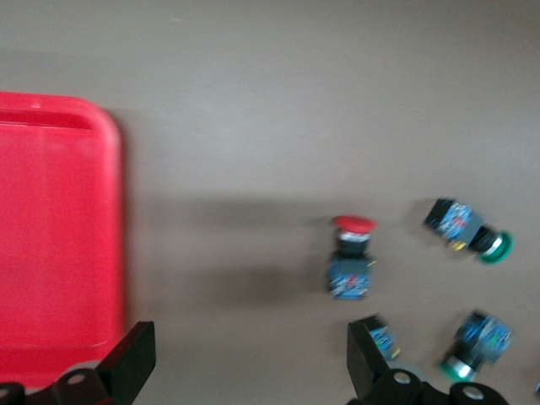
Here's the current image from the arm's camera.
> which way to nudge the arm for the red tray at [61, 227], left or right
For alignment with the red tray at [61, 227], the direction of travel is left.
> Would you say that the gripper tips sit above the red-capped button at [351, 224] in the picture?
No.
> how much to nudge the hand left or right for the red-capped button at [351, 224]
The left/right gap between the gripper fingers and the red-capped button at [351, 224] measures 9 centimetres right.
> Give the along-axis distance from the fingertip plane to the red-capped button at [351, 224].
Only counting the approach direction, the red-capped button at [351, 224] is forward of the fingertip plane by 16 centimetres.
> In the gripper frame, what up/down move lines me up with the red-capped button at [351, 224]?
The TCP, moving up or down in the end effector's frame to center on the red-capped button at [351, 224], needs to go 3 centimetres up.
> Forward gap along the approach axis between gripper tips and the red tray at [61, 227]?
The along-axis distance from the fingertips to the red tray at [61, 227] works out to 15 centimetres.
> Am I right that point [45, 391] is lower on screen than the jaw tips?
Yes.
